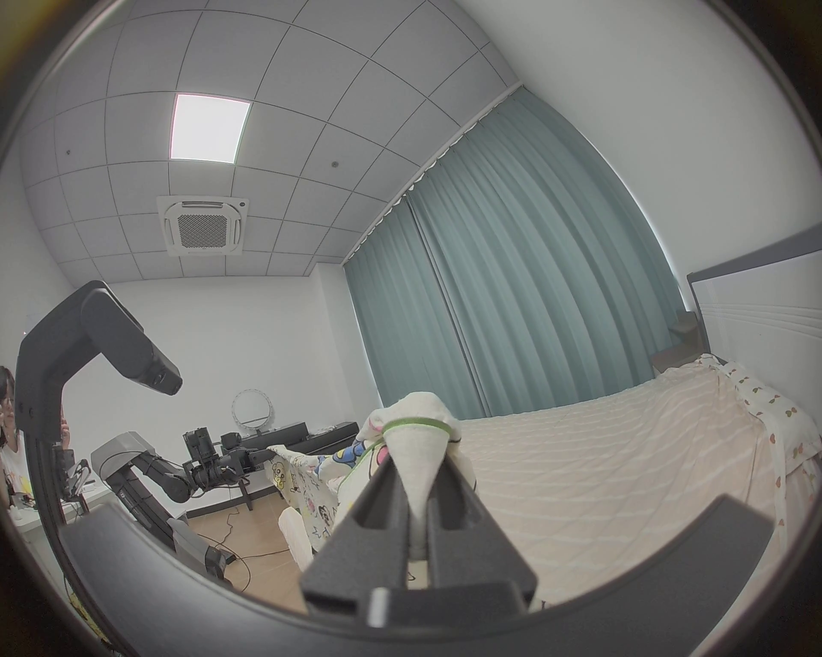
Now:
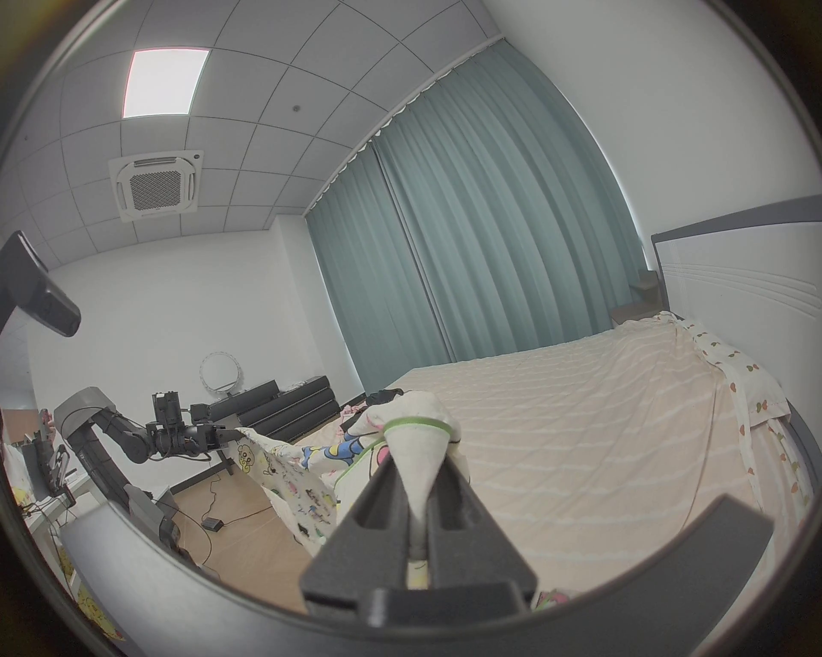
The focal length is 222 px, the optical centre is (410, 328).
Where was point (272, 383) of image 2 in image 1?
[302, 425]
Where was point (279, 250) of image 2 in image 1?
[318, 296]
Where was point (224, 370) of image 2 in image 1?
[256, 407]
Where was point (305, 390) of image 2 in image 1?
[334, 435]
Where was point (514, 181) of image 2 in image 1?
[545, 230]
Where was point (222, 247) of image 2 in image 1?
[264, 290]
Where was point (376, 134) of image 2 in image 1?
[410, 188]
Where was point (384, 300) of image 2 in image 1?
[418, 350]
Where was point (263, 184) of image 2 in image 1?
[305, 235]
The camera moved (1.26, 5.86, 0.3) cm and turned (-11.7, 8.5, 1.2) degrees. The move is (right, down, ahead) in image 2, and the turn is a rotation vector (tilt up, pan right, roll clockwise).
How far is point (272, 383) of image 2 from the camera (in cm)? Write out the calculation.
Match in image 1: (302, 425)
Lens distortion: too large to triangulate
Depth by eye ≈ 230.2 cm
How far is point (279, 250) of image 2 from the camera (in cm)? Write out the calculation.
Match in image 1: (318, 296)
Lens distortion: too large to triangulate
Depth by eye ≈ 279.8 cm
